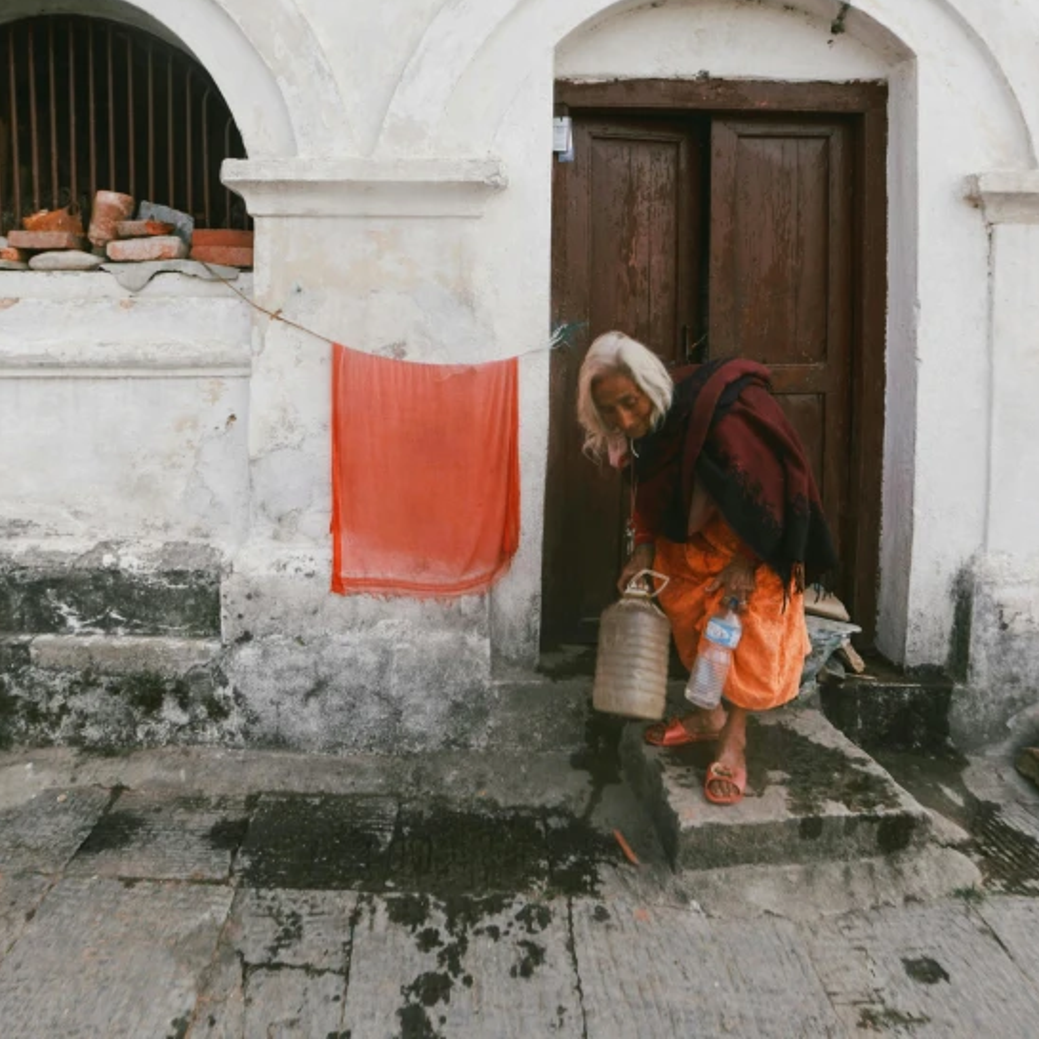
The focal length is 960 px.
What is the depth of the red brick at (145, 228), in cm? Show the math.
Edge pixels: (116, 231), (174, 226)
True size ~ 26.6 cm
Size in pixels = sqrt((174 - 116)**2 + (231 - 226)**2) = 58 px
Depth = focal length * true size / size in pixels = 960 * 26.6 / 58 = 440.3 cm
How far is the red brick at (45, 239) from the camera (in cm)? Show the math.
Edge pixels: (7, 240), (83, 240)
True size ~ 35.2 cm
Size in pixels = 83 - 7 = 76 px
Depth = focal length * true size / size in pixels = 960 * 35.2 / 76 = 444.6 cm
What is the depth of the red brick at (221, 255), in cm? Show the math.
Edge pixels: (190, 254), (253, 258)
True size ~ 28.2 cm
Size in pixels = sqrt((253 - 190)**2 + (258 - 254)**2) = 63 px
Depth = focal length * true size / size in pixels = 960 * 28.2 / 63 = 429.7 cm
